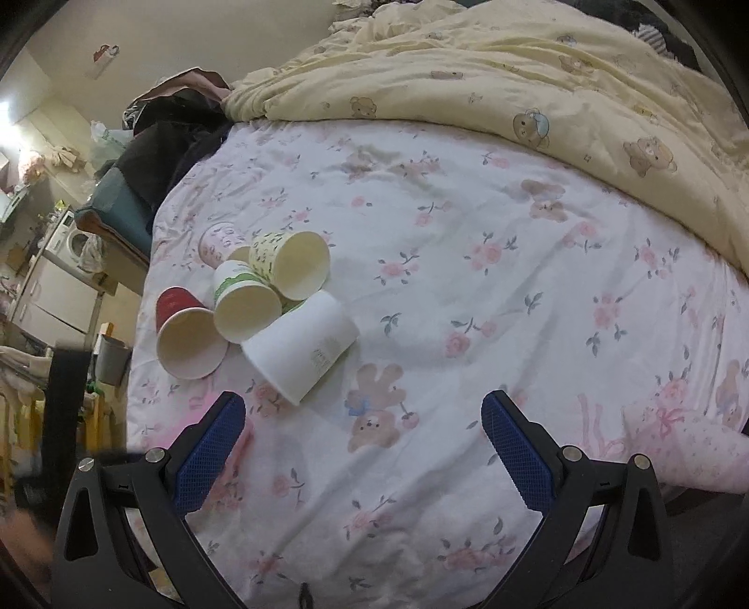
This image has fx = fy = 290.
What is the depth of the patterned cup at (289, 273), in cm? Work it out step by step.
Real span: about 6.7 cm
Edge pixels: (288, 232), (290, 300)
Span in pixels = sqrt((290 - 288)^2 + (300 - 232)^2) = 68 px
Depth = focal length * real span / span in pixels = 290 * 6.7 / 68 = 28.6 cm
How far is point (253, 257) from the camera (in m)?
0.292
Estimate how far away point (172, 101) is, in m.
0.702
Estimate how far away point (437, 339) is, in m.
0.236
